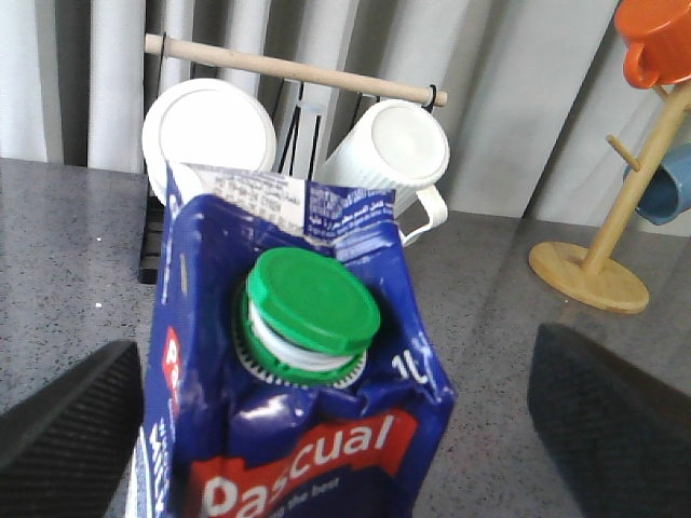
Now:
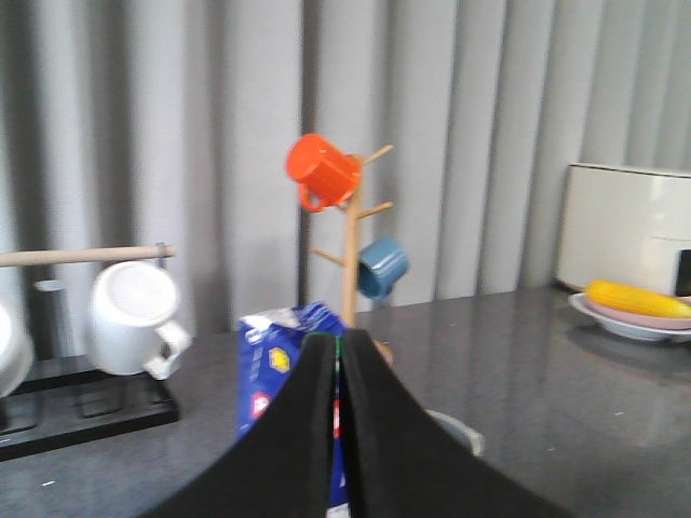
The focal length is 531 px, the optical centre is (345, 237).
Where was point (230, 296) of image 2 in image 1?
[460, 168]
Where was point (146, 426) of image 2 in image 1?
hidden
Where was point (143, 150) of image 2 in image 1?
out of view
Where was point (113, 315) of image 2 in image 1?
[373, 161]
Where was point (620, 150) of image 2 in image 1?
out of view
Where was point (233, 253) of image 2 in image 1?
[481, 119]
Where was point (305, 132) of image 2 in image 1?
out of view
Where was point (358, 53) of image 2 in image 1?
out of view
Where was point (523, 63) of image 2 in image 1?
out of view
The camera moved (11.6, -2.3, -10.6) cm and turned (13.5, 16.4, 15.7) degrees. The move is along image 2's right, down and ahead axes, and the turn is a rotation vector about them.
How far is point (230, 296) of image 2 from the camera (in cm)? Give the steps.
In image 1: (460, 168)
Lens distortion: small
With the camera's turn undone = (460, 168) rotated by (-13.5, -16.4, -15.7) degrees = (302, 286)
Shift in x = 302 - 230 = 72 px
Pixels from centre = 302 - 345 = -43 px
Depth = (focal length * move right - pixels from centre * move ahead) / shift = (531 * 11.6 - (-43) * (-10.6)) / 72 = (6159.6 - 455.8) / 72 = 5703.8 / 72 = 79.2 cm
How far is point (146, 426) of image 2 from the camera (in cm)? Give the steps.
In image 1: hidden, so can't triangulate
Depth ~ 52.9 cm
